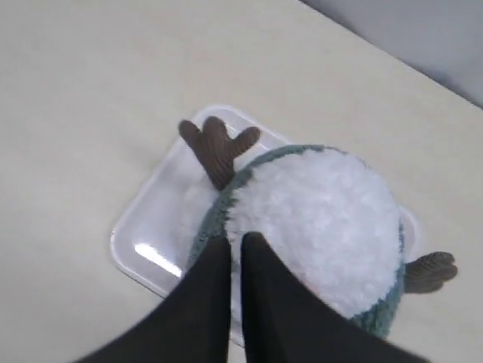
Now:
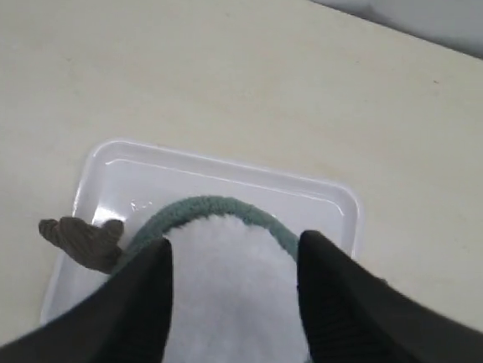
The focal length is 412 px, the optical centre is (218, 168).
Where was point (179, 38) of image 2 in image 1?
[282, 58]
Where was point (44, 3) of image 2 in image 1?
[177, 3]
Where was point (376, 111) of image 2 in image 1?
[443, 162]
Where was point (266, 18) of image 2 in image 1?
[358, 61]
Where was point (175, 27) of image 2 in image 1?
[281, 49]
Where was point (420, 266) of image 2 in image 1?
[464, 309]
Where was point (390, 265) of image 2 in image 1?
[437, 301]
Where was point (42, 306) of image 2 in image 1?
[114, 250]
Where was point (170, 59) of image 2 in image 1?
[271, 73]
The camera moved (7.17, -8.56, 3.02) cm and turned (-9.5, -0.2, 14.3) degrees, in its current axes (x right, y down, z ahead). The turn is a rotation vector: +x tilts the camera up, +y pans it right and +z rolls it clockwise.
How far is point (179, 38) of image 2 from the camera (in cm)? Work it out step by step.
Same point in image 1: (282, 58)
Lens distortion: small
Without the rotation = (282, 58) rotated by (9.5, 0.2, -14.3) degrees = (248, -32)
Shift in y = -32 - 38 = -70 px
Pixels from centre = -32 - 168 = -200 px
Depth = (focal length · move down - pixels from centre · move ahead) / shift = (412 · (-8.56) - (-200) · 3.02) / (-70) = (-3526.72 - (-604)) / (-70) = -2922.72 / (-70) = 41.8 cm
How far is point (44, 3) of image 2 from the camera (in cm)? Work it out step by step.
Same point in image 1: (177, 3)
Lens distortion: small
Without the rotation = (177, 3) rotated by (9.5, 0.2, -14.3) degrees = (123, -65)
Shift in x = 123 - 44 = 79 px
Pixels from centre = 123 - 218 = -95 px
Depth = (focal length · move right - pixels from centre · move ahead) / shift = (412 · 7.17 - (-95) · 3.02) / 79 = (2954.04 - (-286.9)) / 79 = 3240.94 / 79 = 41.0 cm
